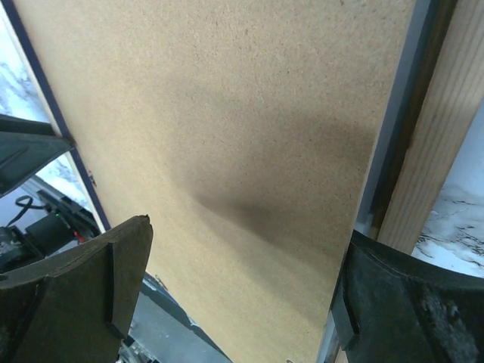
my fingertips and the board located at (224, 119), less than 2 centimetres apart? Write 1 for yes and 0 for no. 0
